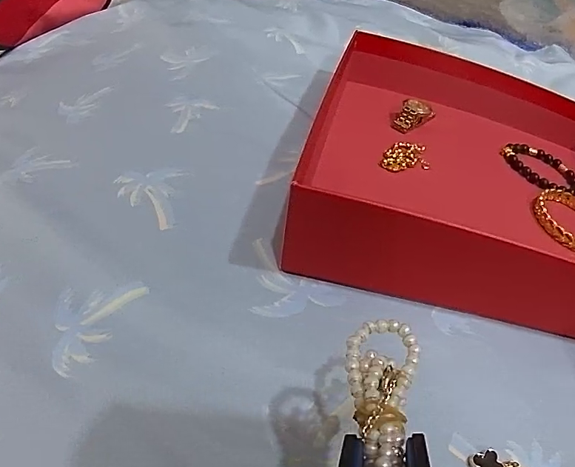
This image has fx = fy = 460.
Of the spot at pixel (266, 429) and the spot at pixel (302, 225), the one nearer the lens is the spot at pixel (266, 429).
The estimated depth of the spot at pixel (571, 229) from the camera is 11 inches.
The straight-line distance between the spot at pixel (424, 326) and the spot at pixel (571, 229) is 6 inches.
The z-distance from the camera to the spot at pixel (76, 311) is 7 inches.
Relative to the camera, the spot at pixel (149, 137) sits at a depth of 11 inches.
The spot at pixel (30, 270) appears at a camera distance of 8 inches.
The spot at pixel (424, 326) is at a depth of 8 inches.
